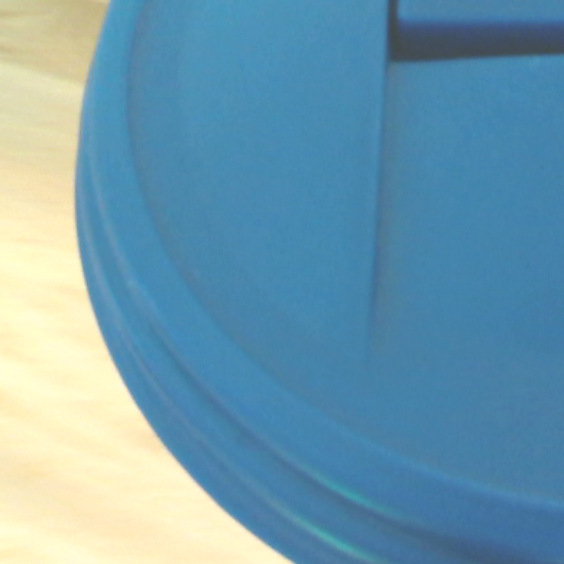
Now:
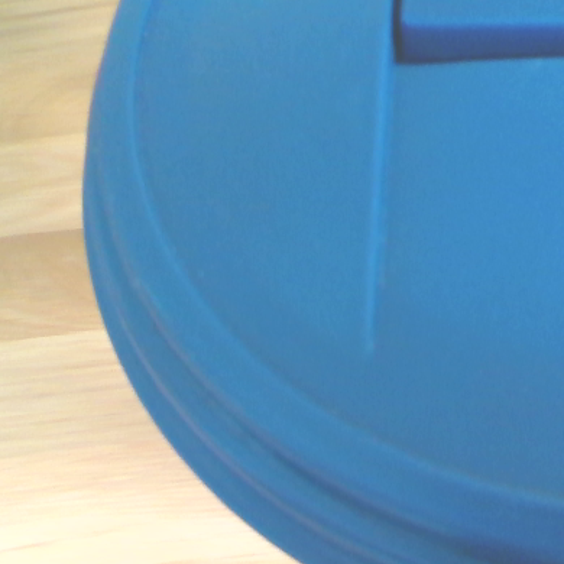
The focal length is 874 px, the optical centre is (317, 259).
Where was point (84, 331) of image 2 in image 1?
[67, 85]
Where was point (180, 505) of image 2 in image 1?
[72, 243]
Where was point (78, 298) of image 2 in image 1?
[76, 58]
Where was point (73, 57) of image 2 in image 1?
out of view
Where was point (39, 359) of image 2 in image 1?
[23, 91]
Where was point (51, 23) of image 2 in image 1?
out of view
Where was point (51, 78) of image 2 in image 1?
out of view
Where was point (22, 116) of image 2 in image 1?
out of view
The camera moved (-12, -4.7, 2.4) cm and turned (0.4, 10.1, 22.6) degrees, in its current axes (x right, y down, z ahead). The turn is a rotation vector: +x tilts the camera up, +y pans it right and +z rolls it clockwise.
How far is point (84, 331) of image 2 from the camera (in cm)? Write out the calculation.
Same point in image 1: (67, 85)
Lens distortion: small
Corrected for the turn = (67, 85) rotated by (-0.4, -10.1, -22.6) degrees = (-158, 227)
Disparity in x = -158 - 84 = -242 px
Pixels from centre = -158 - 317 = -475 px
Depth = (focal length * move right - pixels from centre * move ahead) / disparity = (874 * (-12) - (-475) * 2.4) / (-242) = (-10488 - (-1140)) / (-242) = -9348 / (-242) = 38.6 cm
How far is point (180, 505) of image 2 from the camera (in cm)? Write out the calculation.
Same point in image 1: (72, 243)
Lens distortion: small
Corrected for the turn = (72, 243) rotated by (-0.4, -10.1, -22.6) degrees = (-86, 381)
Disparity in x = -86 - 180 = -266 px
Pixels from centre = -86 - 317 = -403 px
Depth = (focal length * move right - pixels from centre * move ahead) / disparity = (874 * (-12) - (-403) * 2.4) / (-266) = (-10488 - (-967.2)) / (-266) = -9520.8 / (-266) = 35.8 cm
